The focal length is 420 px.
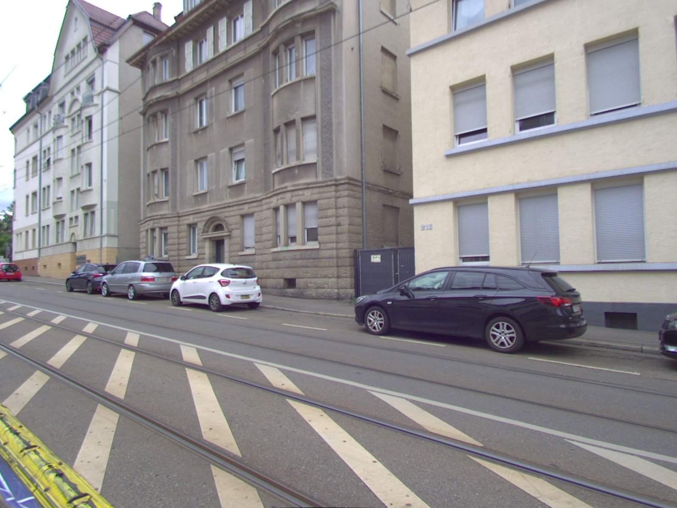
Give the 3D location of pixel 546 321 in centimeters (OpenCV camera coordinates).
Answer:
(335, 106, 691)

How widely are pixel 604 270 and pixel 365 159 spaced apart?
9.06 m

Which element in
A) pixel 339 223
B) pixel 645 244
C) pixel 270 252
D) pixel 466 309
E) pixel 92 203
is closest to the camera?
pixel 466 309

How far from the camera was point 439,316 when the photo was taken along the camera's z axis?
807 cm

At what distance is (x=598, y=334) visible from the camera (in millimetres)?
8287

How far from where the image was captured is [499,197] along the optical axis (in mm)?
11273

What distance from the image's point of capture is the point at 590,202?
9984 mm

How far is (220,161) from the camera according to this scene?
2020cm

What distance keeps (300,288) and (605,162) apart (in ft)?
33.5

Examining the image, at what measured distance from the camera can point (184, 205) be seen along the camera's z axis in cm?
2207

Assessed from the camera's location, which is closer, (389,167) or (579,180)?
(579,180)

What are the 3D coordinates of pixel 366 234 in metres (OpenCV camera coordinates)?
(1.05, -0.71, 16.06)

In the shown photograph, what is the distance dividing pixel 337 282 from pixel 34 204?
122 ft

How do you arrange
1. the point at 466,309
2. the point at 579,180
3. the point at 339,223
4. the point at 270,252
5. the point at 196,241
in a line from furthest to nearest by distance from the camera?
the point at 196,241, the point at 270,252, the point at 339,223, the point at 579,180, the point at 466,309

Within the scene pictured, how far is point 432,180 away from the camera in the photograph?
12.5m

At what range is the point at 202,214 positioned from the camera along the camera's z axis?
827 inches

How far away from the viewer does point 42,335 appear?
8145 millimetres

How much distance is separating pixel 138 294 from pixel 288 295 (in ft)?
20.0

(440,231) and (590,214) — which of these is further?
(440,231)

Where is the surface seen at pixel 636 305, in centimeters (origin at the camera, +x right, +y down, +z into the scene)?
(649, 110, 941)

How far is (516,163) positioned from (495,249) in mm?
2241

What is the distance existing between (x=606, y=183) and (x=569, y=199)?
0.81 metres

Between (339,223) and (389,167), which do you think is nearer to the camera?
(339,223)
